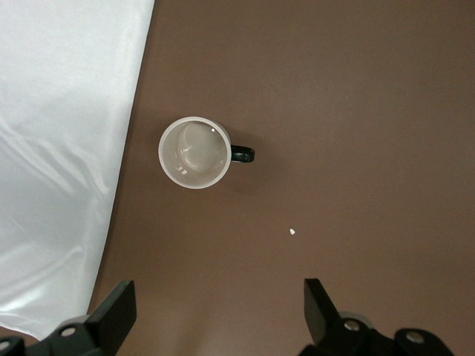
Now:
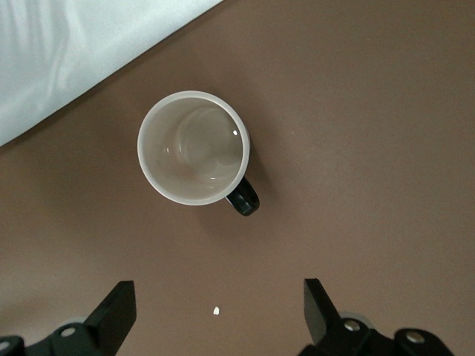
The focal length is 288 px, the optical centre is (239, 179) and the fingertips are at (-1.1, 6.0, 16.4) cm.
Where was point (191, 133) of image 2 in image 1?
[188, 149]
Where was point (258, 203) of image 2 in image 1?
[252, 149]
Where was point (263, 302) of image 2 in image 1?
[312, 203]
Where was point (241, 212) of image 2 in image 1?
[247, 161]
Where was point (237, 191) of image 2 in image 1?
[234, 152]
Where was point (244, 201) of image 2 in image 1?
[243, 155]
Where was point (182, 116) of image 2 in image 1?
[176, 142]
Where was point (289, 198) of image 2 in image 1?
[268, 133]
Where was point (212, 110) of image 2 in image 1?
[187, 127]
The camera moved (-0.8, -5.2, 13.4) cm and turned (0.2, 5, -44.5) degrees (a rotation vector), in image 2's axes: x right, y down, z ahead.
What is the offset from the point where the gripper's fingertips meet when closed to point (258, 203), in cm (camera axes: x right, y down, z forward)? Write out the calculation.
In image 1: (252, 149)
Lens distortion: small
Without the rotation = (252, 149) rotated by (-0.2, -5, 44.5) degrees = (246, 158)
Shift in y = 158 − 203 = -45 px
Pixels from centre = 158 − 179 = -21 px
Depth = (focal length × move down − pixels from centre × move ahead) ÷ shift = (288 × (-5.2) − (-21) × 13.4) ÷ (-45) = (-1497.6 − (-281.4)) ÷ (-45) = -1216.2 ÷ (-45) = 27.0 cm
Right of the camera = (x − centre x) × depth ÷ focal length = (258 − 239) × 27.0 ÷ 288 = 1.8 cm
Down from the camera = (y − centre y) × depth ÷ focal length = (203 − 179) × 27.0 ÷ 288 = 2.2 cm
From the fingertips = (right, down, depth) − fingertips = (1.8, 2.2, 27.0) − (-1.1, 6.0, 16.4) = (2.9, -3.8, 10.6) cm
If I closed now, would that point be between the fingertips? no
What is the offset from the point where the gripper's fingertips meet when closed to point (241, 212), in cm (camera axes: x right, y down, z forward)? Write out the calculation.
In image 1: (247, 161)
Lens distortion: small
Without the rotation = (247, 161) rotated by (-0.2, -5, 44.5) degrees = (234, 163)
Shift in y = 163 − 212 = -49 px
Pixels from centre = 163 − 179 = -16 px
Depth = (focal length × move down − pixels from centre × move ahead) ÷ shift = (288 × (-5.2) − (-16) × 13.4) ÷ (-49) = (-1497.6 − (-214.4)) ÷ (-49) = -1283.2 ÷ (-49) = 26.2 cm
Right of the camera = (x − centre x) × depth ÷ focal length = (241 − 239) × 26.2 ÷ 288 = 0.2 cm
Down from the camera = (y − centre y) × depth ÷ focal length = (212 − 179) × 26.2 ÷ 288 = 3.0 cm
From the fingertips = (right, down, depth) − fingertips = (0.2, 3.0, 26.2) − (-1.1, 6.0, 16.4) = (1.3, -3.0, 9.8) cm
If I closed now, would that point be between the fingertips? no
